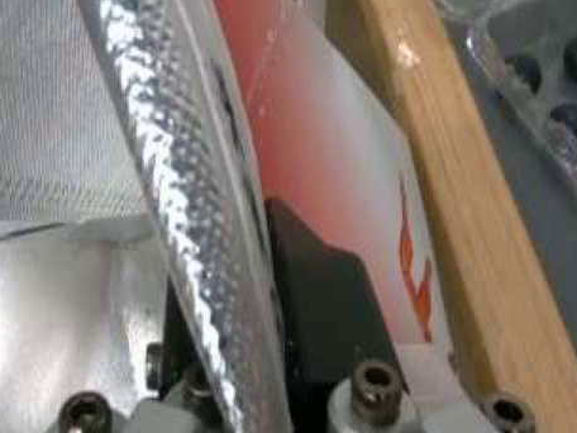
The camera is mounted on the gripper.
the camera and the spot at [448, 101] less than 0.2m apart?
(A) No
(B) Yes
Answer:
(A) No
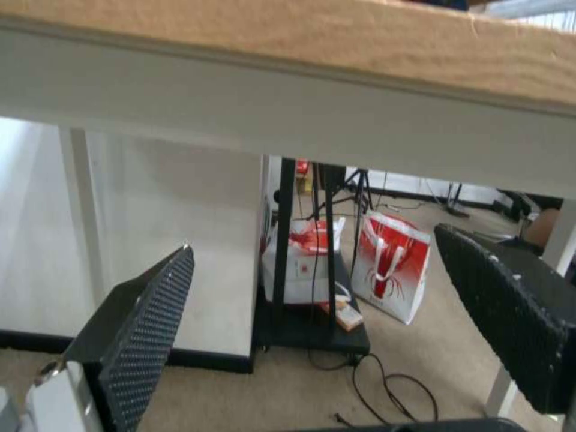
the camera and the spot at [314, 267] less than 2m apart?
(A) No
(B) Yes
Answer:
(B) Yes
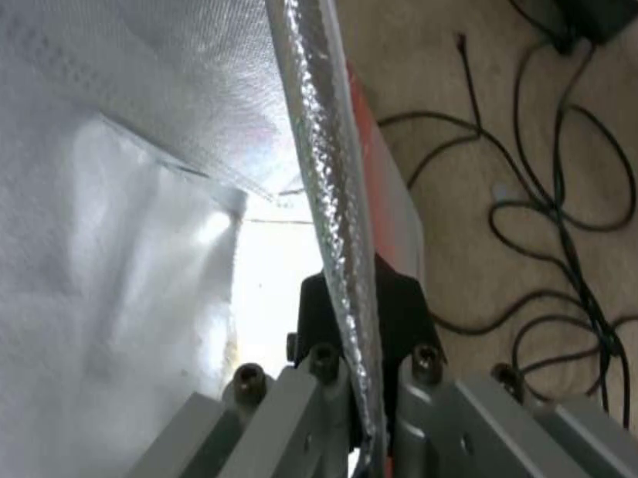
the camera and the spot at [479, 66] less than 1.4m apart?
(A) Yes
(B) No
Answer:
(A) Yes
